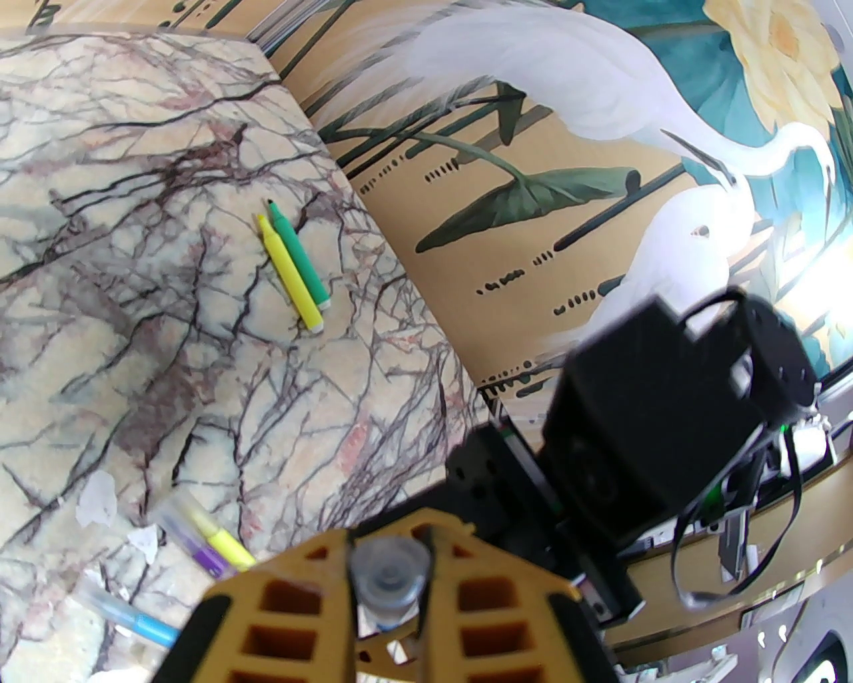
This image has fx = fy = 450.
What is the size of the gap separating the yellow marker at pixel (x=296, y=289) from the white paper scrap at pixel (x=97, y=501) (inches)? 9 in.
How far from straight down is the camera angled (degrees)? 65°.
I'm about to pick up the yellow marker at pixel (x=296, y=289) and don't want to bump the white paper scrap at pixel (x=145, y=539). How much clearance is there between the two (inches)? 9 in.
